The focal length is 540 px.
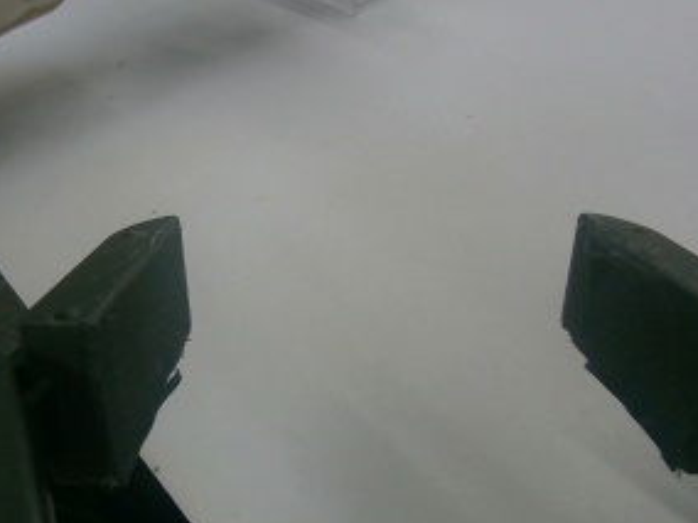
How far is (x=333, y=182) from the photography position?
25.0cm

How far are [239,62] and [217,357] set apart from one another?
0.211m

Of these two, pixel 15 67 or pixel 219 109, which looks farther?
pixel 15 67

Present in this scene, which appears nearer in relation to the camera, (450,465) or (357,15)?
(450,465)

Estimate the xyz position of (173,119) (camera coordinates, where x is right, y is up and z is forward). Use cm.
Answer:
(-10.0, 8.1, 30.0)

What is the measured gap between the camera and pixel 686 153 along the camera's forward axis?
0.236m

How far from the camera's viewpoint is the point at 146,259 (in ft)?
0.276

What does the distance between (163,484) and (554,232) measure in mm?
170

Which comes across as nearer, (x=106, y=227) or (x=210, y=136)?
(x=106, y=227)

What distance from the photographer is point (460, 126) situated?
26.6 cm

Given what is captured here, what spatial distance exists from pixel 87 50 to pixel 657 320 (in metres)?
0.400

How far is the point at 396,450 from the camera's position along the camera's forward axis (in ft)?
0.547

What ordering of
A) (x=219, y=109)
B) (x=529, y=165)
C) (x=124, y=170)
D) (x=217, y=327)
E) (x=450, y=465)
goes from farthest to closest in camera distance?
(x=219, y=109) → (x=124, y=170) → (x=529, y=165) → (x=217, y=327) → (x=450, y=465)

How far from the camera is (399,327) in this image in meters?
0.195

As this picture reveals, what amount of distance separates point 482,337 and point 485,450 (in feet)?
0.132

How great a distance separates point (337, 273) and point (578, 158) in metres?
0.123

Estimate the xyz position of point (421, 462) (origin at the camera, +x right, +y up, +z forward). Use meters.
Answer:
(0.022, -0.061, 0.164)

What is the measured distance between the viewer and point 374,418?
0.174 m

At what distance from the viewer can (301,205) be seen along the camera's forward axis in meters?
0.243

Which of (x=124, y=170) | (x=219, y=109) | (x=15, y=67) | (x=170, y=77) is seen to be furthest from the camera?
(x=15, y=67)

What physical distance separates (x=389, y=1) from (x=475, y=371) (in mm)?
282

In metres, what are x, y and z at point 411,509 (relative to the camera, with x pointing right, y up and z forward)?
(0.018, -0.072, 0.155)

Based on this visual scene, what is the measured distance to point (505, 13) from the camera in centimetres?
33.5
